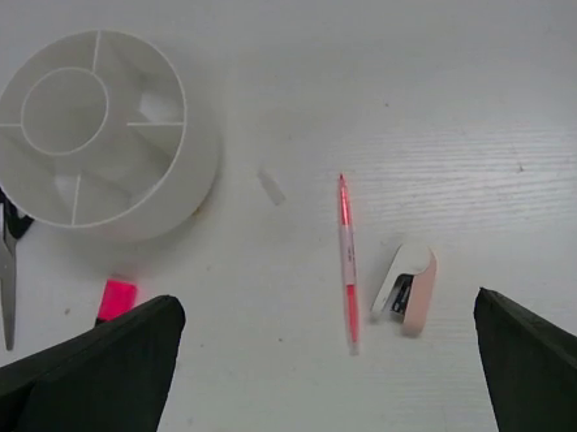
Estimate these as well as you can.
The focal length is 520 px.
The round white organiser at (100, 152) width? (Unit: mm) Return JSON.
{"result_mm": 143}
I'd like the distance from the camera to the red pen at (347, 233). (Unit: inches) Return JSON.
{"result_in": 16.6}
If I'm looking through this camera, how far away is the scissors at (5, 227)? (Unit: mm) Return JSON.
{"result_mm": 449}
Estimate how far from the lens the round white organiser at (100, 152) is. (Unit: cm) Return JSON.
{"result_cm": 34.5}
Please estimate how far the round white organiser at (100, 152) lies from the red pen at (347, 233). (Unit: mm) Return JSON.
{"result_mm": 191}
